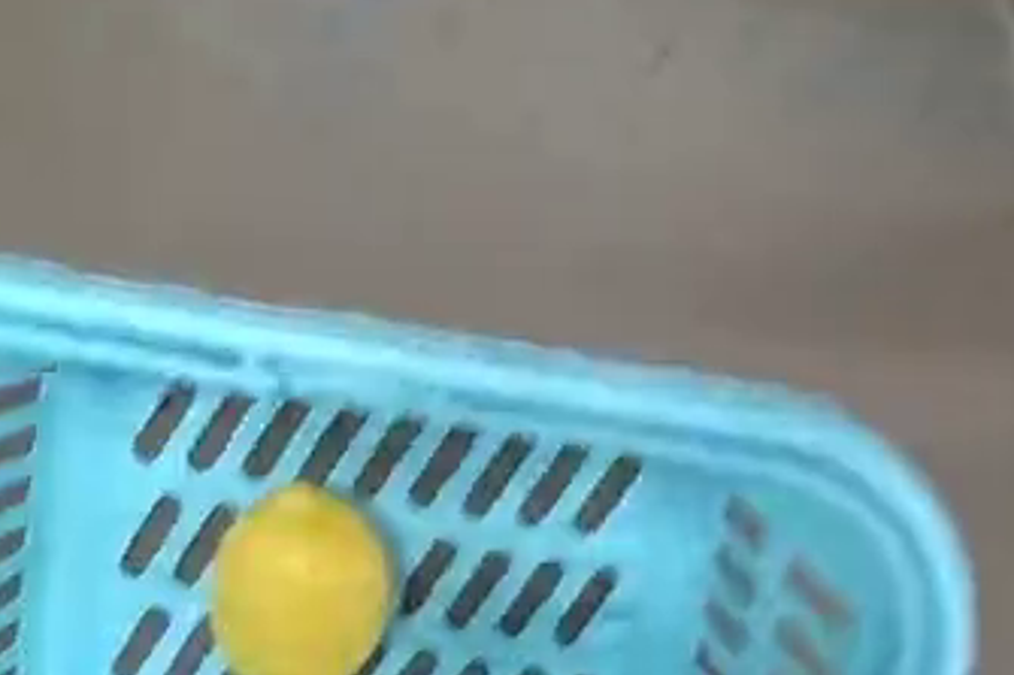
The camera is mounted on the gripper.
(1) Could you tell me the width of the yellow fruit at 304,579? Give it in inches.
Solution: Just about 2.8 inches.
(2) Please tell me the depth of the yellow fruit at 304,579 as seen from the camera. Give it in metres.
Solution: It's roughly 0.412 metres from the lens.
